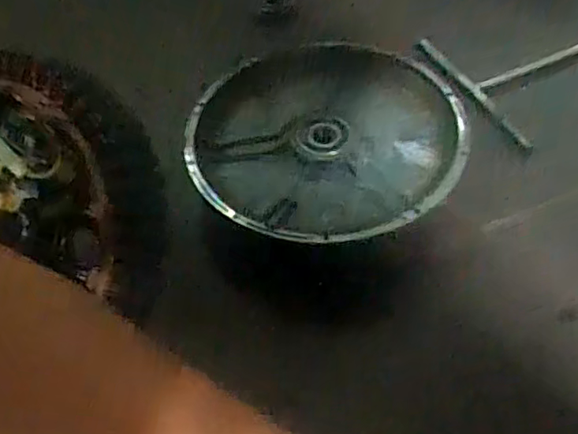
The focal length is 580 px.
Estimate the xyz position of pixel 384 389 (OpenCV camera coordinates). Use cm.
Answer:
(7.1, 12.8, 43.4)

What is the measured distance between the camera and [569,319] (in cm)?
40.4

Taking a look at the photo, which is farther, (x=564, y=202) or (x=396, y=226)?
(x=564, y=202)

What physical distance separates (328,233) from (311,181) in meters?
0.082

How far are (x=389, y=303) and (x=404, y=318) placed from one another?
0.62 inches

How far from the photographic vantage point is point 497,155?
46.7 centimetres

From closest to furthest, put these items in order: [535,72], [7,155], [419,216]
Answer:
[7,155]
[419,216]
[535,72]

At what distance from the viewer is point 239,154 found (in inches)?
19.26

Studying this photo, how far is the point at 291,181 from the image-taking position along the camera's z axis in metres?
0.480

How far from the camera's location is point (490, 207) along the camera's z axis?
436 millimetres

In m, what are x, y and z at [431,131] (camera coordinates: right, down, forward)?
(0.114, -0.068, 0.465)

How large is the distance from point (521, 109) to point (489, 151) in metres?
0.078

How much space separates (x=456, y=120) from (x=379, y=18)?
1.375ft

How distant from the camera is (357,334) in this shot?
1.413ft

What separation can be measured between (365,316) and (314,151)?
0.466ft

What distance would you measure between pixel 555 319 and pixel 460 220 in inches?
3.71

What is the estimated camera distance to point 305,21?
92.5cm

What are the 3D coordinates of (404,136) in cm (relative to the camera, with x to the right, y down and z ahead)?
(9.5, -6.6, 47.6)

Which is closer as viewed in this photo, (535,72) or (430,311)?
(430,311)

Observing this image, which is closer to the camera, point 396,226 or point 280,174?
point 396,226

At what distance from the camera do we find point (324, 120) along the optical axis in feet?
1.593

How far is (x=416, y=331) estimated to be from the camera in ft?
1.384

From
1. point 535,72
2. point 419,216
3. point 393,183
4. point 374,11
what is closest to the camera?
point 419,216
